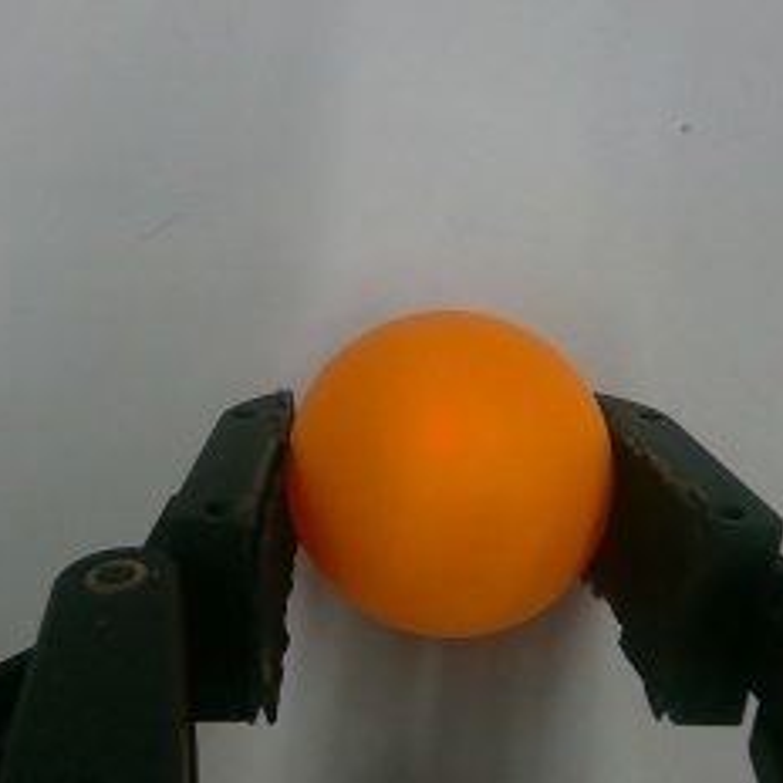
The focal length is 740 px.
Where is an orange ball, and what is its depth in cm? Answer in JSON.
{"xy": [450, 447], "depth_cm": 7.0}
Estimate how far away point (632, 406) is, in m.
0.09
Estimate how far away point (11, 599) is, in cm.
12.6
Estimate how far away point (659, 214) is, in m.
0.12
